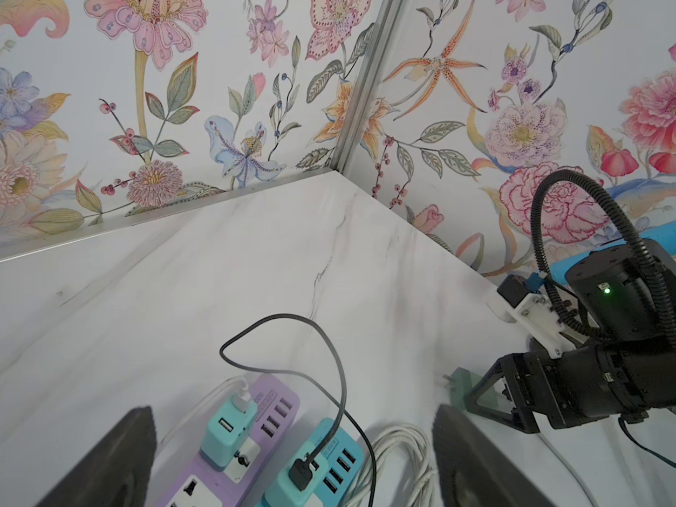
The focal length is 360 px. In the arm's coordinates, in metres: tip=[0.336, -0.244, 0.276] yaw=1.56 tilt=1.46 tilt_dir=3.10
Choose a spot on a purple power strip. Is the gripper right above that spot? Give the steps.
Purple power strip: pixel (225, 473)
Going straight down, the gripper lands: below the picture
Gap right in the picture ~ 0.001 m
Gap up in the picture ~ 0.089 m
Picture right, in the arm's axes = (cos(yaw), sin(yaw)) = (cos(1.56), sin(1.56)) = (0.011, 1.000)
Picture up, in the arm's axes = (-sin(yaw), cos(yaw)) = (-1.000, 0.011)
Move = gap right * picture right + gap up * picture up = 0.001 * (0.011, 1.000) + 0.089 * (-1.000, 0.011) = (-0.089, 0.002) m
Goal = tip + move = (0.336, -0.244) + (-0.089, 0.002) = (0.247, -0.242) m
Length of the move = sqrt((-0.089)**2 + 0.002**2) = 0.089 m
Lined up (within 0.02 m)? 0.089 >= 0.02, so no
